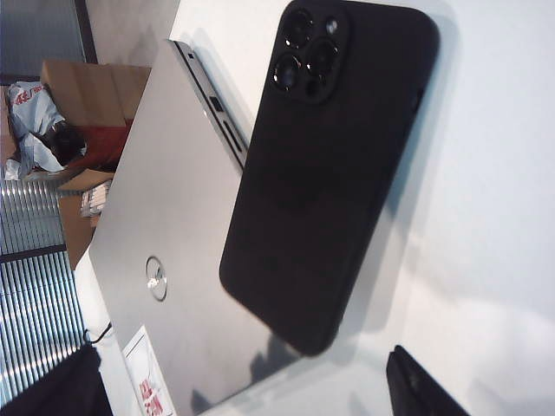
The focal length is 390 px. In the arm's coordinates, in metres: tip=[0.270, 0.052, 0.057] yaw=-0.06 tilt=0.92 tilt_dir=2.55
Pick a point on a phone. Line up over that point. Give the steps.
Phone: at (351, 62)
Where the gripper would land: (454, 277)
Gap right in the picture ≈ -0.044 m
Gap up in the picture ≈ 0.088 m
Picture right, in the arm's axes = (cos(yaw), sin(yaw)) = (cos(-0.06), sin(-0.06)) = (0.998, -0.060)
Picture up, in the arm's axes = (-sin(yaw), cos(yaw)) = (0.060, 0.998)
Move = gap right × picture right + gap up × picture up = -0.044 × (0.998, -0.060) + 0.088 × (0.060, 0.998) = (-0.039, 0.090) m
Target = tip + move = (0.270, 0.052) + (-0.039, 0.090) = (0.231, 0.142) m
Distance to move = √((-0.039)² + 0.090²) = 0.098 m
Lined up to begin with (within 0.02 m)? 0.098 ≥ 0.02, so no
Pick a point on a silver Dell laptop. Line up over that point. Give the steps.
Silver Dell laptop: at (157, 246)
Where the gripper would land: (454, 277)
Gap right in the picture ≈ -0.243 m
Gap up in the picture ≈ -0.031 m (measured parallel to the ground, though from here the point appears above the landing spot)
Picture right, in the arm's axes = (cos(yaw), sin(yaw)) = (cos(-0.06), sin(-0.06)) = (0.998, -0.060)
Picture up, in the arm's axes = (-sin(yaw), cos(yaw)) = (0.060, 0.998)
Move = gap right × picture right + gap up × picture up = -0.243 × (0.998, -0.060) + (-0.031) × (0.060, 0.998) = (-0.244, -0.016) m
Target = tip + move = (0.270, 0.052) + (-0.244, -0.016) = (0.026, 0.036) m
Distance to move = √((-0.244)² + (-0.016)²) = 0.245 m
Lined up to begin with (within 0.02 m)? 0.245 ≥ 0.02, so no
